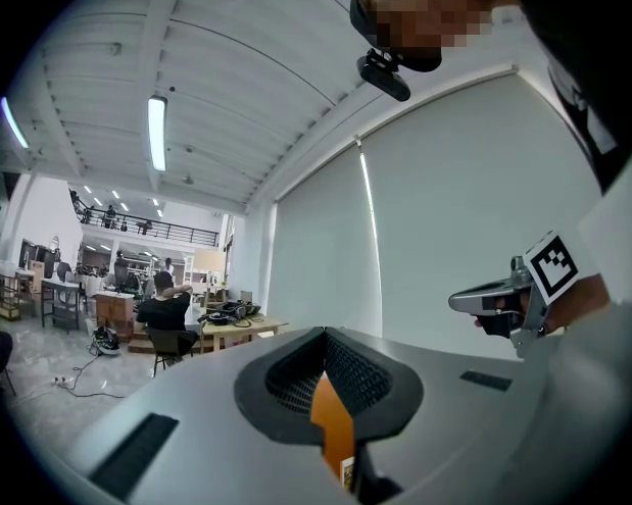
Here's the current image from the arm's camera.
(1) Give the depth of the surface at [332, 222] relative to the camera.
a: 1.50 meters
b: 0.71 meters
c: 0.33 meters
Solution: a
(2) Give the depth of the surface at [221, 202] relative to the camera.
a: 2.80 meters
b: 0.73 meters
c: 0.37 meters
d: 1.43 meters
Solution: a
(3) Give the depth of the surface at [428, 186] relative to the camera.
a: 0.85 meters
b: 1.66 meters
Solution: a
